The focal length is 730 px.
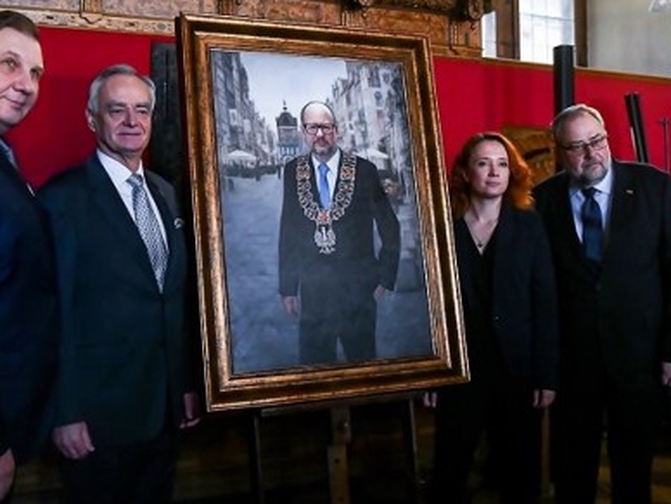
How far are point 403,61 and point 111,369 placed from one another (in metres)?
1.34

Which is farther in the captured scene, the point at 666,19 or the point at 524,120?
the point at 666,19

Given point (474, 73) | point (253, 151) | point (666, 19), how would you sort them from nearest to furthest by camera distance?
point (253, 151)
point (474, 73)
point (666, 19)

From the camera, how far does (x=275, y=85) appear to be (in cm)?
219

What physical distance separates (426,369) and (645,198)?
0.93 m

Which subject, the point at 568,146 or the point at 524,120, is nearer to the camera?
the point at 568,146

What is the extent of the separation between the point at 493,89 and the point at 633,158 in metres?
1.22

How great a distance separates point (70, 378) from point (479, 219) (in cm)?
143

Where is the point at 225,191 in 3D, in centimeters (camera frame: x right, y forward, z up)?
(-31, 207, 17)

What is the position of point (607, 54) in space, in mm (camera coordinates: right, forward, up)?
(2499, 6991, 1819)

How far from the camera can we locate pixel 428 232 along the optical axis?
234 centimetres

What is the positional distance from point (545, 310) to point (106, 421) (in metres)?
1.40

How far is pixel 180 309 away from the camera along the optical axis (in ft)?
6.69

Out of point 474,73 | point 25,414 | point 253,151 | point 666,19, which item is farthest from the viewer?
point 666,19

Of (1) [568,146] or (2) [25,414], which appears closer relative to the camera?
(2) [25,414]

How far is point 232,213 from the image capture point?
2071 mm

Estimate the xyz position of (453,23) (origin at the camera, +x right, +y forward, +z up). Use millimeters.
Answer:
(731, 4639, 1422)

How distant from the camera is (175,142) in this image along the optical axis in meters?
3.21

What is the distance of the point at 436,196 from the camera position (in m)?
2.36

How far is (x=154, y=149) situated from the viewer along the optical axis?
3166 millimetres

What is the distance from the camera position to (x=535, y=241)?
2.44 metres

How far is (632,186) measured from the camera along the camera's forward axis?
2489 millimetres

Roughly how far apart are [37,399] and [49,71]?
7.85 feet
